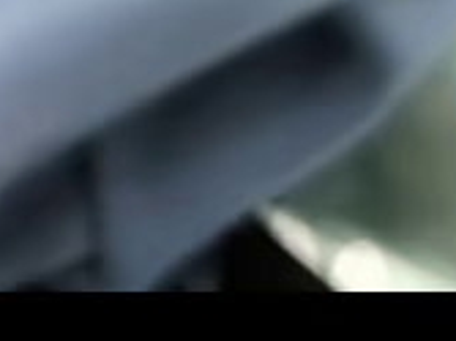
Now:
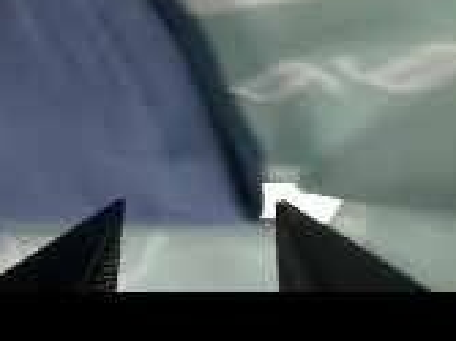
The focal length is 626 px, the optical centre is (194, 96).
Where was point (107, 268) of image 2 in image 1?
on the gripper
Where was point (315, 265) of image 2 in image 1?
on the gripper
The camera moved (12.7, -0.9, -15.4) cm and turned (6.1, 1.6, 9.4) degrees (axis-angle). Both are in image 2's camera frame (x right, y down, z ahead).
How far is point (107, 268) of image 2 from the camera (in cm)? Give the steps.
Same point in image 1: it moves with the camera, so can't triangulate
Depth ≈ 17.0 cm
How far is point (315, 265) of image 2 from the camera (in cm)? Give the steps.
Same point in image 1: it moves with the camera, so can't triangulate
Depth ≈ 15.4 cm
